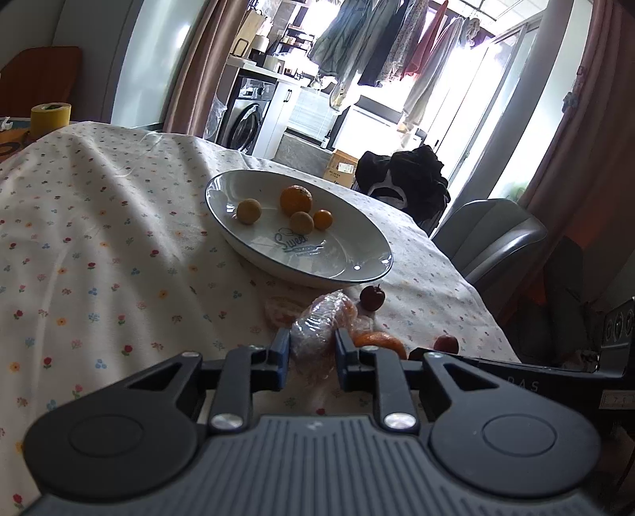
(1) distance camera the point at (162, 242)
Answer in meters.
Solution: 0.221 meters
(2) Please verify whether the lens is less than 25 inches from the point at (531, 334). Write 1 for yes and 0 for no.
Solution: 0
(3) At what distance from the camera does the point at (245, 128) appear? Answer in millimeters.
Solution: 1773 millimeters
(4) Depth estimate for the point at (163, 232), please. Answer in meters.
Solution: 0.241 meters
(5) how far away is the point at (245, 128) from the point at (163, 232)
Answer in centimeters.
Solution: 179.2 centimeters
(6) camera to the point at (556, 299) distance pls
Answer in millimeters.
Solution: 1023 millimeters
